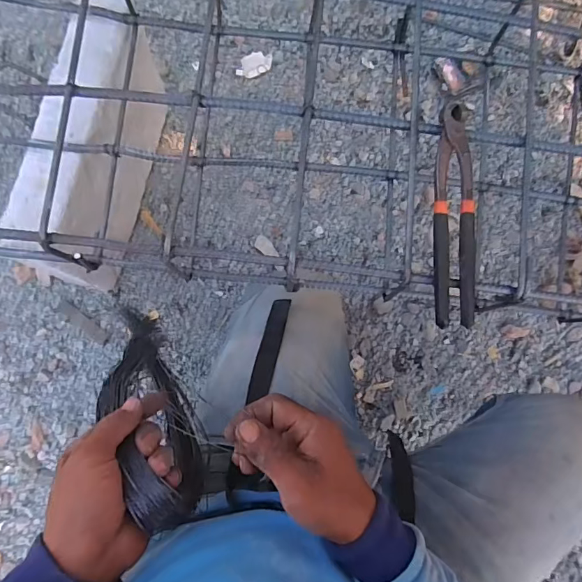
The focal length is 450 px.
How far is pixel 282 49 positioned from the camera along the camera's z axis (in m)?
0.856

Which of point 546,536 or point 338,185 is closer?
point 546,536

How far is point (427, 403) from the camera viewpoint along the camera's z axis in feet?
2.432

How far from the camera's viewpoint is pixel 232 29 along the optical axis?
0.872 m

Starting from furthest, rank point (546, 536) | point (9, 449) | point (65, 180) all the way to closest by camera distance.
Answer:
point (9, 449) → point (65, 180) → point (546, 536)

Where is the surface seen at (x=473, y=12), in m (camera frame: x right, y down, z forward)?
(0.353, -0.530, 0.882)

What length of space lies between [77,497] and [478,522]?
0.370m

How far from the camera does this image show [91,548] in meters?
0.280

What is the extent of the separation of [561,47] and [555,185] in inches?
11.33

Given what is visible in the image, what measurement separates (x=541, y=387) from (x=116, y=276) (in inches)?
29.53

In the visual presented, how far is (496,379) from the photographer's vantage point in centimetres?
75.0

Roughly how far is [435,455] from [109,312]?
1.810 ft

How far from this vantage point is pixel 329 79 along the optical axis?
2.785 feet

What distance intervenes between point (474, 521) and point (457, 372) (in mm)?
351

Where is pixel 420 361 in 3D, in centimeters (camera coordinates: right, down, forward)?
(22.5, 12.3, 75.3)

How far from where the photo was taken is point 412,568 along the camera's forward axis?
0.293m

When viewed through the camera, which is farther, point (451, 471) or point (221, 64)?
point (221, 64)

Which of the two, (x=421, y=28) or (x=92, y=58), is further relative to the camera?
(x=421, y=28)

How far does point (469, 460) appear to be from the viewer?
497 mm

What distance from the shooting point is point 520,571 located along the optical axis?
42.4cm

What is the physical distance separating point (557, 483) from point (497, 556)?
113 mm

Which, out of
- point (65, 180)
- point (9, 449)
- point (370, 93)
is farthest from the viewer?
point (370, 93)

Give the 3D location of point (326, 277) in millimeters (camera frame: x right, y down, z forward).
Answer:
(62, -21, 769)
